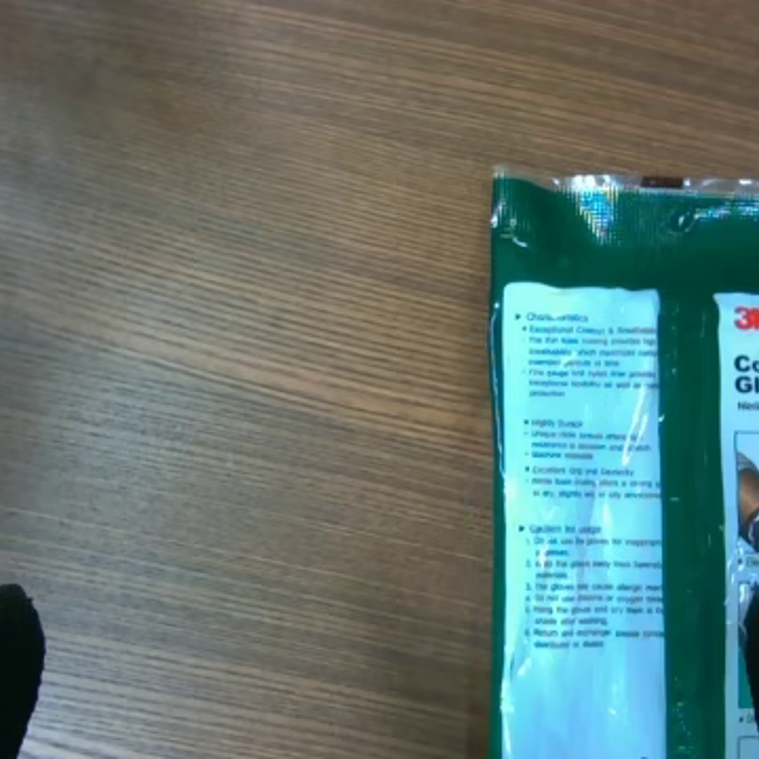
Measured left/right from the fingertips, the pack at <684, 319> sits 9.8 centimetres right.
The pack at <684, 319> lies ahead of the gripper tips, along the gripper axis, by 14.8 centimetres.
